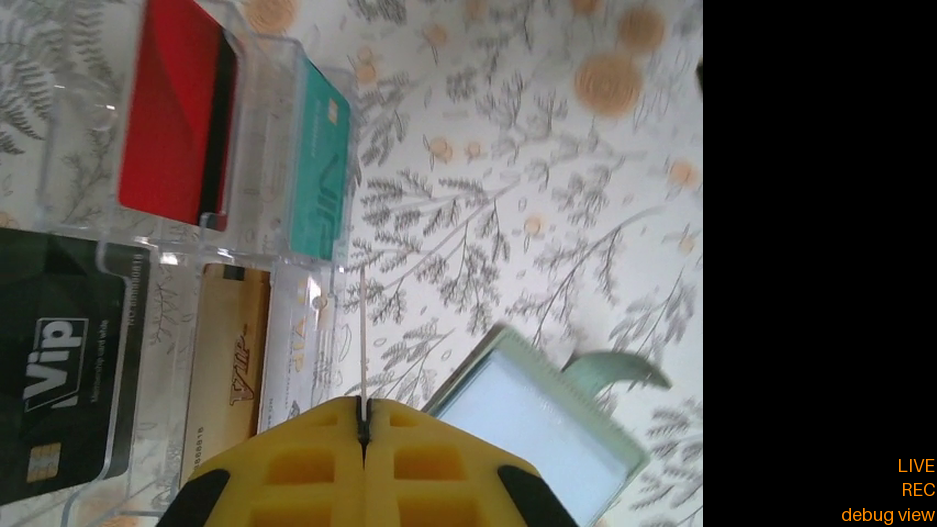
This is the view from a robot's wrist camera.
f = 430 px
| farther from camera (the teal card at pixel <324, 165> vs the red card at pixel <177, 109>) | the teal card |
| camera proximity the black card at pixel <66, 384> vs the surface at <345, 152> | the black card at pixel <66, 384> |
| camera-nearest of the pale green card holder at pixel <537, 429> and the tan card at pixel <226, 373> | the tan card |
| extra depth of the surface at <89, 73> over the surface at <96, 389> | 9 centimeters |
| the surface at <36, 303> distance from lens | 14 centimeters |
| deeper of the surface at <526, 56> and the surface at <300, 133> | the surface at <526, 56> |
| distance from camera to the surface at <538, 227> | 24 centimeters |
